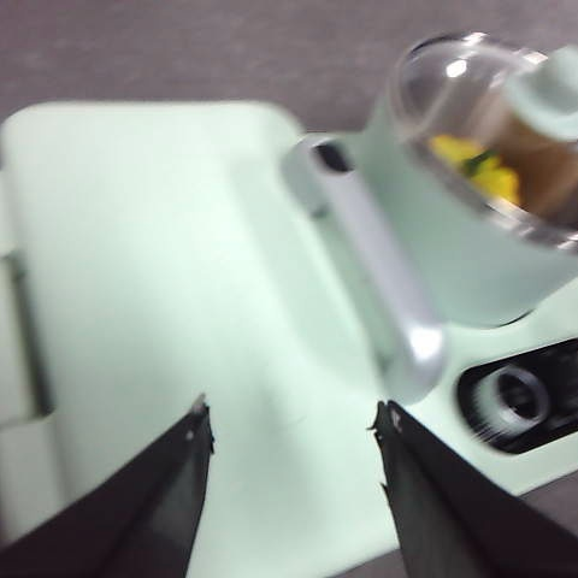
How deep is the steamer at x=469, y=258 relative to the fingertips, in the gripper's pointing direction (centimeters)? About 16.8 centimeters.
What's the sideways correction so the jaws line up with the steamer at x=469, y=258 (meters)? About 0.088 meters to the right.
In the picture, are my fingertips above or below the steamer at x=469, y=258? The fingertips appear below the steamer at x=469, y=258 in the picture.
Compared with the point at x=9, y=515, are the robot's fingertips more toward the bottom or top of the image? The robot's fingertips are nearer the top of the image than the point at x=9, y=515.
